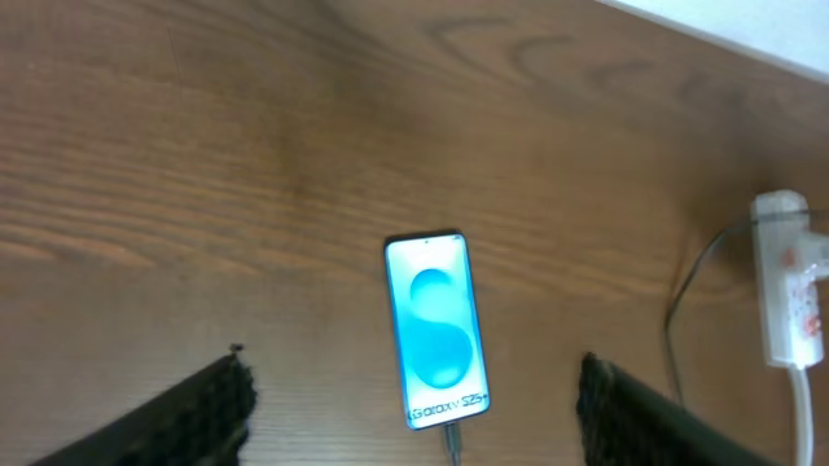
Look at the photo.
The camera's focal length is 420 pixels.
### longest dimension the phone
16.1cm.

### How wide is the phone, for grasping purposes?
7.2cm.

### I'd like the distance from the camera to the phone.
36.4cm.

